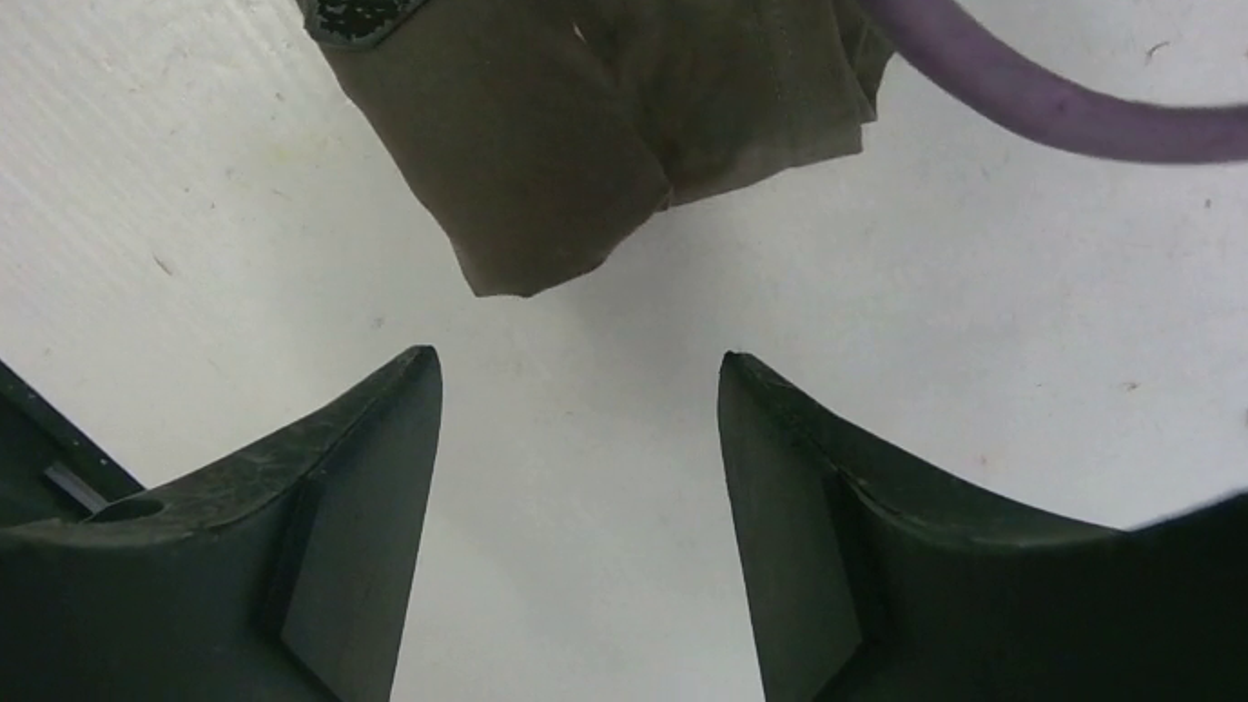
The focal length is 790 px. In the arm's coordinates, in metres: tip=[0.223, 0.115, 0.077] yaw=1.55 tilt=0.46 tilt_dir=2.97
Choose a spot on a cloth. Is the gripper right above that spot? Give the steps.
Cloth: at (644, 62)
Where the gripper would land: (567, 289)
Offset right in the picture ≈ 0.019 m
Offset up in the picture ≈ 0.046 m
Picture right, in the arm's axes = (cos(yaw), sin(yaw)) = (cos(1.55), sin(1.55)) = (0.021, 1.000)
Picture up, in the arm's axes = (-sin(yaw), cos(yaw)) = (-1.000, 0.021)
Move = offset right · picture right + offset up · picture up = 0.019 · (0.021, 1.000) + 0.046 · (-1.000, 0.021) = (-0.046, 0.020) m
Target = tip + move = (0.223, 0.115) + (-0.046, 0.020) = (0.177, 0.135) m
Length of the move = √((-0.046)² + 0.020²) = 0.050 m
Lined up (within 0.02 m)? 0.050 ≥ 0.02, so no
